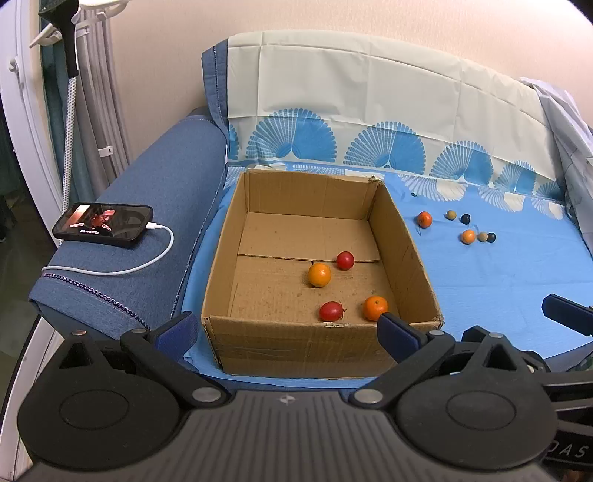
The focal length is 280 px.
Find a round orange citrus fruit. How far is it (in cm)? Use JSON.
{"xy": [320, 275], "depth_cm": 43.5}
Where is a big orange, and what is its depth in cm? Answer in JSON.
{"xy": [375, 305], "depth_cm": 38.4}
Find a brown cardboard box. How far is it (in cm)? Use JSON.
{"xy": [287, 221], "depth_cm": 57.0}
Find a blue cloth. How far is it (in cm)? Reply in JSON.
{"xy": [178, 176], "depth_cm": 48.0}
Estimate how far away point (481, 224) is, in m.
0.64
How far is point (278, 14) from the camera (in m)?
0.65
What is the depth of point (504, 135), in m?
0.70
